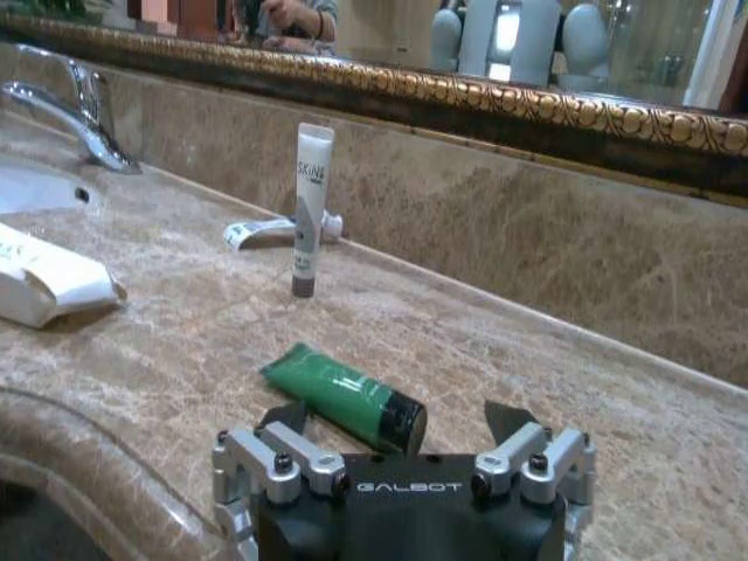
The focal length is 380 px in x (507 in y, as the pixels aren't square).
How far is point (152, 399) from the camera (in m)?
0.21
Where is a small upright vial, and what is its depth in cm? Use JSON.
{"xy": [310, 205], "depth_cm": 33.6}
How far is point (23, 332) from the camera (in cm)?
23.4
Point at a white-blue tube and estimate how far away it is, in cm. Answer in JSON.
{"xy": [278, 229], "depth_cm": 46.2}
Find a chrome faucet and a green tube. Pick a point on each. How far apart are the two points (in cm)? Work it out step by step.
Chrome faucet: pixel (83, 111), depth ≈ 63.3 cm
Green tube: pixel (338, 396), depth ≈ 20.8 cm
Offset in the image plane ≈ 54.2 cm
Depth offset = 63.3 − 20.8 = 42.5 cm
Distance = √(offset in the image plane² + depth offset²) = √(54.2² + 42.5²) = 68.9 cm
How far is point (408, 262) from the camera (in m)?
0.50
